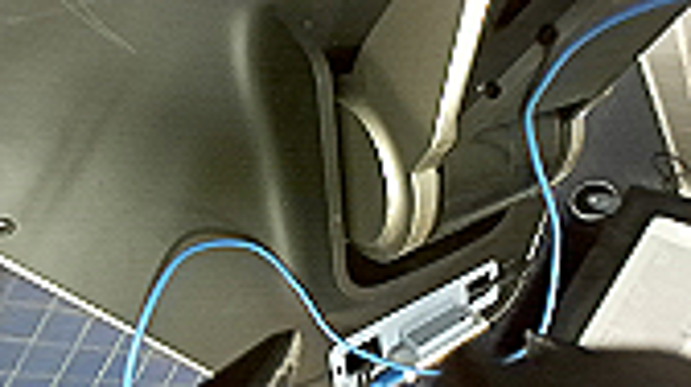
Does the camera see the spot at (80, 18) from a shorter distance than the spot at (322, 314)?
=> yes
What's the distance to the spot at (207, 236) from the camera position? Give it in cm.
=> 23.7 cm
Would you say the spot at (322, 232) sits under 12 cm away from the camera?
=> no
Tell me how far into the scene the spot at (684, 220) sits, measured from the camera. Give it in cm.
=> 90.5 cm
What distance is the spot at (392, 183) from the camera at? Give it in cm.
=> 20.5 cm
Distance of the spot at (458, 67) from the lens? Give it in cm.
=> 16.6 cm
